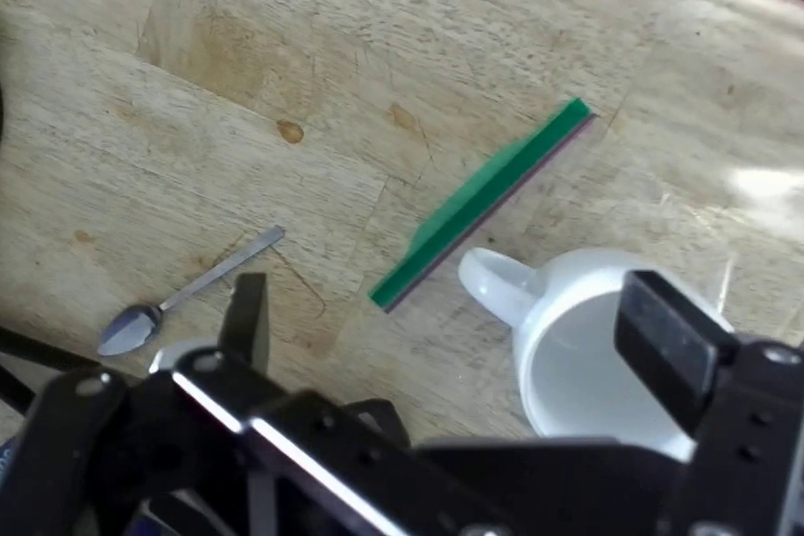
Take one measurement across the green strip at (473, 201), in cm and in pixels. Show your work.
Actual size ≈ 16.6 cm
Endpoints: (371, 300), (581, 100)
Size in pixels = √((581 - 371)² + (300 - 100)²) = 290 px
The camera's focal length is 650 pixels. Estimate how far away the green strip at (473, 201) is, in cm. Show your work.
Distance from the camera = focal length · actual size / size in pixels = 650 · 16.6 / 290 = 37.2 cm
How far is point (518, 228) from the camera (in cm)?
38.0
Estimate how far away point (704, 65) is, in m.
0.344
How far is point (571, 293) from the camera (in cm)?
28.1
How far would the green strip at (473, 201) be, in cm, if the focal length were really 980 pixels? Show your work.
Distance from the camera = focal length · actual size / size in pixels = 980 · 16.6 / 290 = 56.1 cm
